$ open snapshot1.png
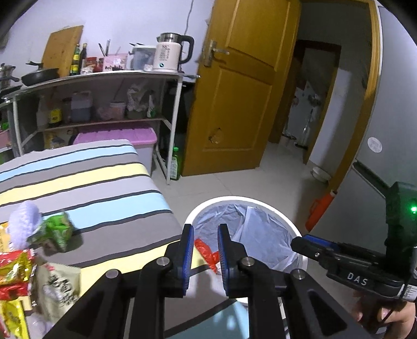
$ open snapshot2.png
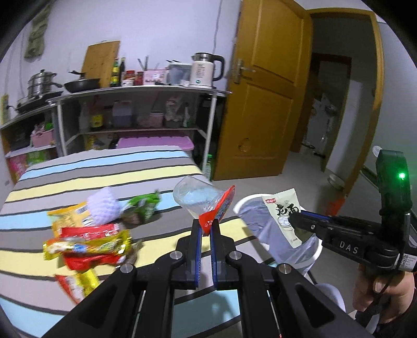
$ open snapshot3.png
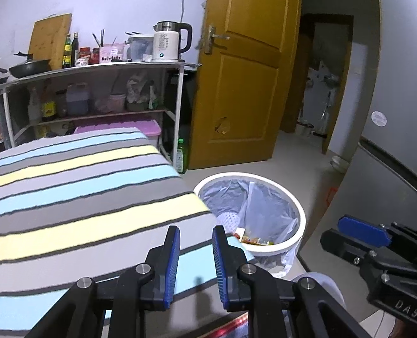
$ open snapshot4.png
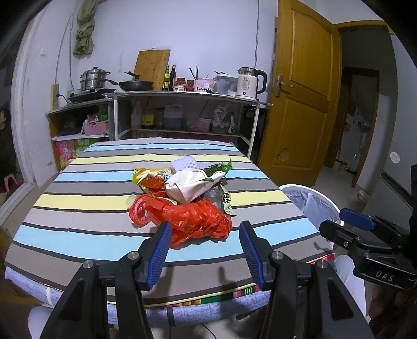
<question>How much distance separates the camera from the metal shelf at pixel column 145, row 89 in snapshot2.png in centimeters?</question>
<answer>Relative to the camera, the metal shelf at pixel column 145, row 89 in snapshot2.png sits at a depth of 79.2 cm.</answer>
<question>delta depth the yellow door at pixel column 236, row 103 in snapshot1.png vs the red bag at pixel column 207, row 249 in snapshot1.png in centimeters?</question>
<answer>The yellow door at pixel column 236, row 103 in snapshot1.png is farther from the camera than the red bag at pixel column 207, row 249 in snapshot1.png by 82.1 cm.</answer>
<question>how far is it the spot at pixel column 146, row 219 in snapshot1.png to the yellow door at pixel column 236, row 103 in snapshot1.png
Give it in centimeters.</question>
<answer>The estimated distance from the yellow door at pixel column 236, row 103 in snapshot1.png to the spot at pixel column 146, row 219 in snapshot1.png is 112.2 cm.</answer>
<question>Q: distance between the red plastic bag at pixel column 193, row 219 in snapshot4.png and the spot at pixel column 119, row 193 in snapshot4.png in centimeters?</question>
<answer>A straight line from the red plastic bag at pixel column 193, row 219 in snapshot4.png to the spot at pixel column 119, row 193 in snapshot4.png would be 18.4 cm long.</answer>
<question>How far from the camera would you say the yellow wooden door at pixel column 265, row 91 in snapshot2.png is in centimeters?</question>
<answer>The camera is separated from the yellow wooden door at pixel column 265, row 91 in snapshot2.png by 103.5 cm.</answer>
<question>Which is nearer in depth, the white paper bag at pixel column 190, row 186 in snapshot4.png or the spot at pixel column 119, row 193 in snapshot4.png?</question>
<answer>Between the white paper bag at pixel column 190, row 186 in snapshot4.png and the spot at pixel column 119, row 193 in snapshot4.png, the one that comes first in depth is the white paper bag at pixel column 190, row 186 in snapshot4.png.</answer>
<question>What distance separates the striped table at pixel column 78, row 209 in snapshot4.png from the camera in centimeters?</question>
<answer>The striped table at pixel column 78, row 209 in snapshot4.png appears at a camera distance of 22.2 cm.</answer>
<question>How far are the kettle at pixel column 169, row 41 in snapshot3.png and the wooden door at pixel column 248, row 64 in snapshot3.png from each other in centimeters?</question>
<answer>Straight-line distance, the kettle at pixel column 169, row 41 in snapshot3.png to the wooden door at pixel column 248, row 64 in snapshot3.png: 57.9 cm.</answer>
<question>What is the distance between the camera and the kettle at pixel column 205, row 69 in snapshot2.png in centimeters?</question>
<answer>Seen from the camera, the kettle at pixel column 205, row 69 in snapshot2.png lies at a depth of 76.2 cm.</answer>
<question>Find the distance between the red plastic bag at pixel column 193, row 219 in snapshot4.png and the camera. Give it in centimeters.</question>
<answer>Relative to the camera, the red plastic bag at pixel column 193, row 219 in snapshot4.png sits at a depth of 18.8 cm.</answer>
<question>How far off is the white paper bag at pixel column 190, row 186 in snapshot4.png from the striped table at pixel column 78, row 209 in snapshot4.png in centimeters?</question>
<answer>The direct distance between the striped table at pixel column 78, row 209 in snapshot4.png and the white paper bag at pixel column 190, row 186 in snapshot4.png works out to 21.7 cm.</answer>
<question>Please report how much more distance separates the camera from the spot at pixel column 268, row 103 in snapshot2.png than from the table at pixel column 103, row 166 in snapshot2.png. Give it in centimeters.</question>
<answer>Subtracting the depth of the table at pixel column 103, row 166 in snapshot2.png from that of the spot at pixel column 268, row 103 in snapshot2.png gives 74.7 cm.</answer>
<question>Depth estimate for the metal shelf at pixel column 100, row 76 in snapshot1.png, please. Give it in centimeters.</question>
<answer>Along the camera's viewing axis, the metal shelf at pixel column 100, row 76 in snapshot1.png is 61.6 cm out.</answer>
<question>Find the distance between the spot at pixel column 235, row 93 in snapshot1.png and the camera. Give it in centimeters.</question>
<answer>The camera is separated from the spot at pixel column 235, row 93 in snapshot1.png by 109.3 cm.</answer>
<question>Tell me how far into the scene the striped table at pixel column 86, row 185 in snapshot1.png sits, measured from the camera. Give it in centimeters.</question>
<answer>The estimated depth of the striped table at pixel column 86, row 185 in snapshot1.png from the camera is 24.0 cm.</answer>
